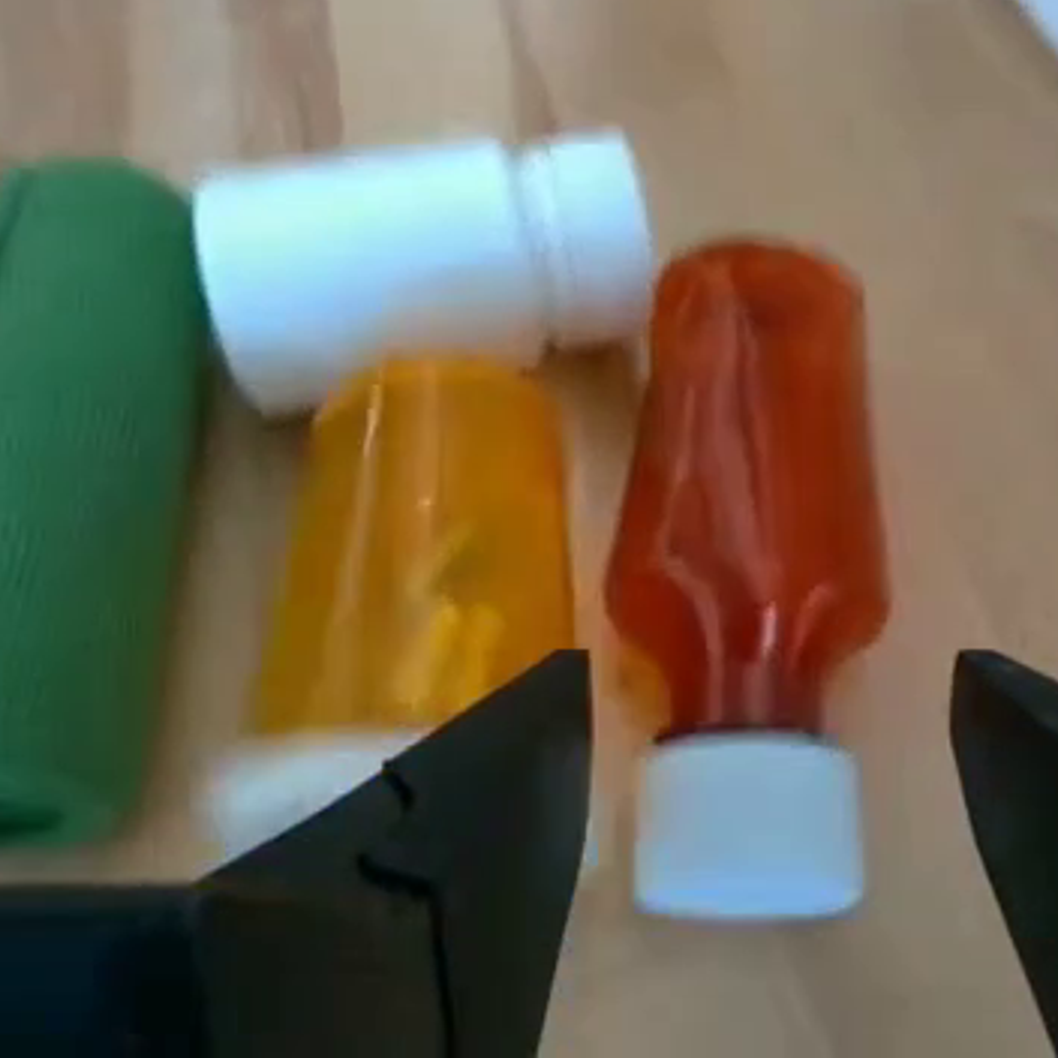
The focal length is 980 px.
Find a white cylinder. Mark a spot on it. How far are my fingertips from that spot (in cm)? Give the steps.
Where the fingertips would meet: at (769, 687), depth ≈ 10.9 cm
White cylinder: at (467, 244), depth ≈ 14.6 cm
Ahead = object depth - fingertip depth = 14.6 - 10.9 = 3.7 cm
Right of the fingertips ≈ -4.2 cm
Down from the fingertips ≈ -6.0 cm
Straight-line distance = sqrt(ahead^2 + right^2 + down^2) = sqrt(3.7^2 + (-4.2)^2 + (-6.0)^2) = 8.2 cm
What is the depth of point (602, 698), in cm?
14.9
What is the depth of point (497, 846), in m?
0.069
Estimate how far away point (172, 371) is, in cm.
15.2
